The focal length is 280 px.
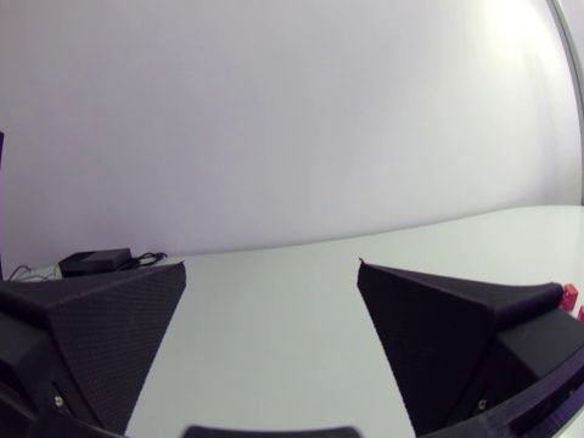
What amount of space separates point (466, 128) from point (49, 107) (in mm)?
1485

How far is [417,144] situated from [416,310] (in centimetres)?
79.6

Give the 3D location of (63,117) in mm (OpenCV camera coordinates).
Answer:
(-806, -348, 682)

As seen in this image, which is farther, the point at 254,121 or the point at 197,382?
the point at 254,121

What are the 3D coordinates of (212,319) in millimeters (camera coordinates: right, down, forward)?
(-136, 178, 448)

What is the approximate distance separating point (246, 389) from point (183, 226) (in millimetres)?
611

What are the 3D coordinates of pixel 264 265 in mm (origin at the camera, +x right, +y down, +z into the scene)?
(-66, 116, 674)

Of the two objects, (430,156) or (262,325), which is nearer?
(262,325)

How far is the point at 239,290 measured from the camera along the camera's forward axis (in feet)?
1.824

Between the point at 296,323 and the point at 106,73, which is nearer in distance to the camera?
the point at 296,323

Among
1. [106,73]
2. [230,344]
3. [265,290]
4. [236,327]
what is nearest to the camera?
[230,344]

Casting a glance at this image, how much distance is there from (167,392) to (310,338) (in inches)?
8.33

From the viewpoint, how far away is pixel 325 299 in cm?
47.7

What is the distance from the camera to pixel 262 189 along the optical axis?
0.772 metres

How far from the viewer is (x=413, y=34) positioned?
664mm

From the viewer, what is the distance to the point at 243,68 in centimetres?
68.6

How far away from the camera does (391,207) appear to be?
31.12 inches

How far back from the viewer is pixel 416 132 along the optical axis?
0.739 m

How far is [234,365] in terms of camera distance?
1.078 ft

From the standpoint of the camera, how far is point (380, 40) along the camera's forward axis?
2.201ft

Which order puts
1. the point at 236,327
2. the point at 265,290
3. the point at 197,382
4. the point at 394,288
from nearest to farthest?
the point at 394,288 < the point at 197,382 < the point at 236,327 < the point at 265,290

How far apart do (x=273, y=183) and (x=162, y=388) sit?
59.8 centimetres

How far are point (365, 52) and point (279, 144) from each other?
37.9 cm
